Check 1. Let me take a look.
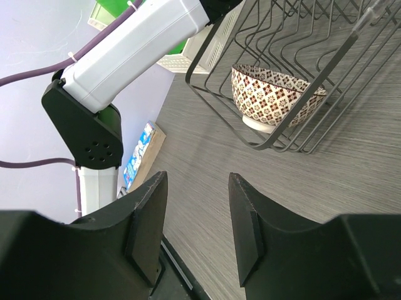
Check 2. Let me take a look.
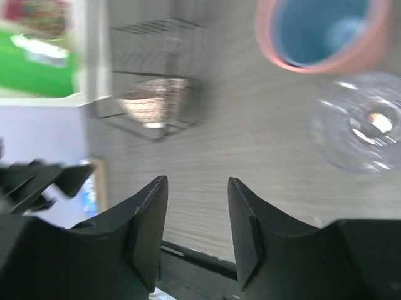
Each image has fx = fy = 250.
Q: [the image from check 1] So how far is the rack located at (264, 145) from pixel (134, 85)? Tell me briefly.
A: The distance is about 0.624 meters.
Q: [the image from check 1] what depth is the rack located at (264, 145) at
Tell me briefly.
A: The camera is 0.227 meters from the rack located at (264, 145).
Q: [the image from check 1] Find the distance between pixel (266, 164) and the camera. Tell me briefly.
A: 0.365 meters, roughly.
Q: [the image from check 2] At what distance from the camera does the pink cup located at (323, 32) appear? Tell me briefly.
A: Estimated at 0.266 meters.
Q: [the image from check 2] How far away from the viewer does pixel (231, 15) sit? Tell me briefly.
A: It's roughly 0.381 meters from the lens.
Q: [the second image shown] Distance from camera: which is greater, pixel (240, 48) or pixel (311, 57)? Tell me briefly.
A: Looks like pixel (240, 48).
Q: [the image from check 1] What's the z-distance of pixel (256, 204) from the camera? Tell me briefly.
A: It's about 0.093 meters away.
